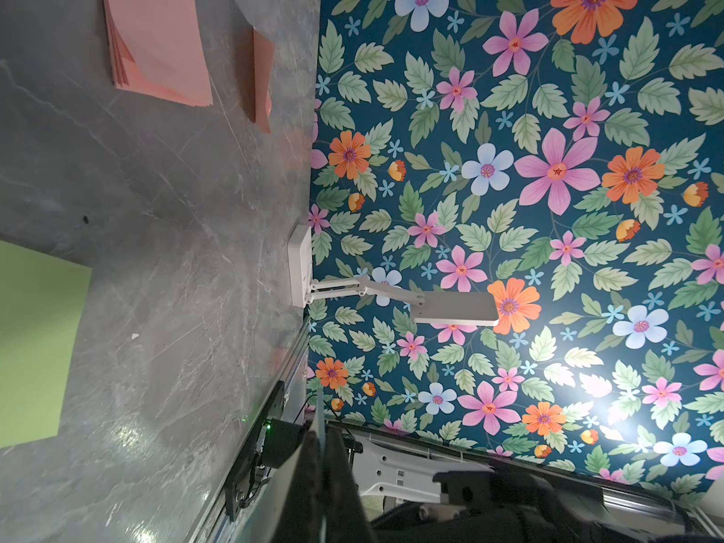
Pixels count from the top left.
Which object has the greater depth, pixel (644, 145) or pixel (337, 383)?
pixel (337, 383)

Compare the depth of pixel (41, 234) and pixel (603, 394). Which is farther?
pixel (603, 394)

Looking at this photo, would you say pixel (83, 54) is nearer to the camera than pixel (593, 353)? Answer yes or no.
Yes

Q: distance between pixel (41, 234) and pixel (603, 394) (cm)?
95.8

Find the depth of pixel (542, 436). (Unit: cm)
79.3

